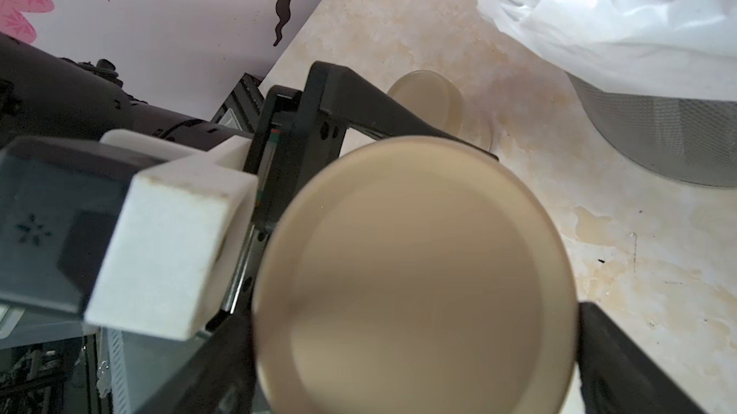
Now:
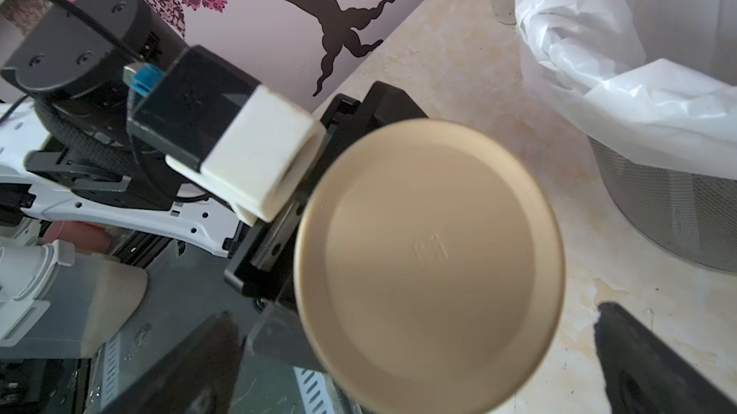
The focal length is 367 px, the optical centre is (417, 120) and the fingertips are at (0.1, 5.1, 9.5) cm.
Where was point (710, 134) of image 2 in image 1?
[701, 50]
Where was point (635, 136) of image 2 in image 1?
[601, 60]
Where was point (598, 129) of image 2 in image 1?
[558, 55]
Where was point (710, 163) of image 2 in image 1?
[701, 86]
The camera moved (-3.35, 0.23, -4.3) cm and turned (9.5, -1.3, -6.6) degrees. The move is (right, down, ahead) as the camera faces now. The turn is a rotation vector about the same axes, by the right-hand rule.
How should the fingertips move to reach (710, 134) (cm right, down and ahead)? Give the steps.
Match in image 1: (701, 50)
Lens distortion: small, but non-square pixels can throw off triangulation
Depth by eye: about 13.6 cm
Right of the camera = (x - centre x) * depth / focal length = (710 - 417) * 13.6 / 367 = 10.9 cm
Down from the camera = (y - centre y) * depth / focal length = (134 - 120) * 13.6 / 367 = 0.5 cm
From the fingertips = (right, down, depth) - fingertips = (10.9, 0.5, 13.6) - (0.1, 5.1, 9.5) = (10.8, -4.6, 4.1) cm
Is that point where the fingertips would close? no
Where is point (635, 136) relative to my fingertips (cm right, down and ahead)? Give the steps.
Match in image 1: (601, 60)
Lens distortion: small
Without the rotation = (601, 60) rotated by (-9.5, 1.3, 6.6) degrees = (612, 143)
Disparity in x = 612 - 635 = -23 px
Pixels from centre = 612 - 417 = 195 px
Depth = (focal length * move right - pixels from centre * move ahead) / disparity = (367 * (-3.35) - 195 * (-4.3)) / (-23) = (-1229.45 - (-838.5)) / (-23) = -390.95 / (-23) = 17.0 cm
Right of the camera = (x - centre x) * depth / focal length = (635 - 417) * 17.0 / 367 = 10.1 cm
Down from the camera = (y - centre y) * depth / focal length = (136 - 120) * 17.0 / 367 = 0.7 cm
From the fingertips = (right, down, depth) - fingertips = (10.1, 0.7, 17.0) - (0.1, 5.1, 9.5) = (10.0, -4.4, 7.5) cm
Is that point where the fingertips would close? no
